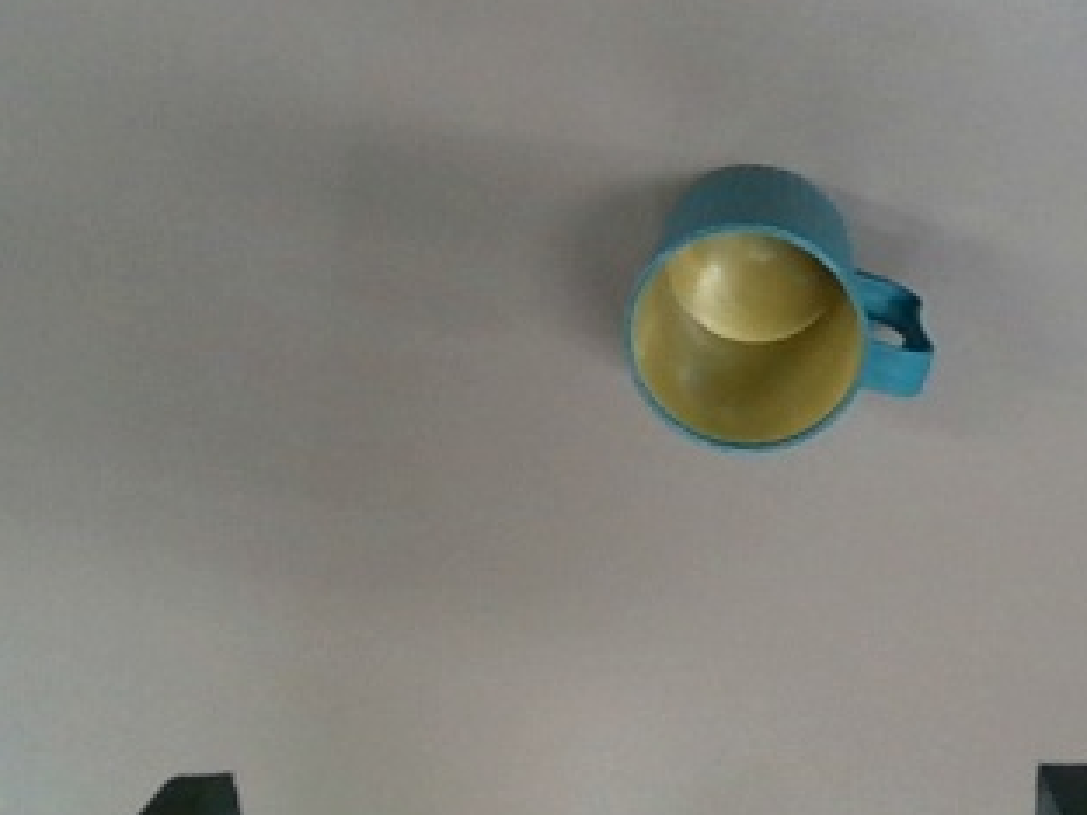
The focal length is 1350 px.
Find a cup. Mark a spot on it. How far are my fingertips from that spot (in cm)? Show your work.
Where the fingertips would meet: at (641, 792), depth ~ 16.4 cm
Cup: at (757, 329), depth ~ 54.1 cm
Ahead = object depth - fingertip depth = 54.1 - 16.4 = 37.7 cm
Right of the fingertips ~ 2.2 cm
Down from the fingertips ~ -4.9 cm
Straight-line distance = sqrt(ahead**2 + right**2 + down**2) = sqrt(37.7**2 + 2.2**2 + (-4.9)**2) = 38.1 cm
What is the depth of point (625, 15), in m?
0.509
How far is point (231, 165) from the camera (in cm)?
54.0
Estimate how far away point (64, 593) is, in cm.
61.4
